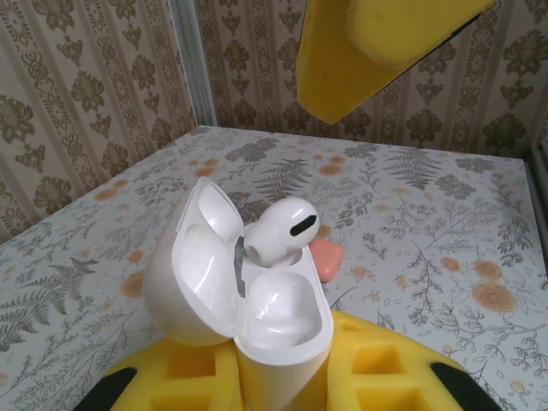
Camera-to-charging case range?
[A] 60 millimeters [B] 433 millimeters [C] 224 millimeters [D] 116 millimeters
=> A
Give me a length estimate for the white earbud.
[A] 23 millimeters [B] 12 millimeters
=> A
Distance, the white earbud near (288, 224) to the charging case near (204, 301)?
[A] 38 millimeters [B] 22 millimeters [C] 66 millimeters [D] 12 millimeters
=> A
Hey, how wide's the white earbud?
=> 14 millimeters.
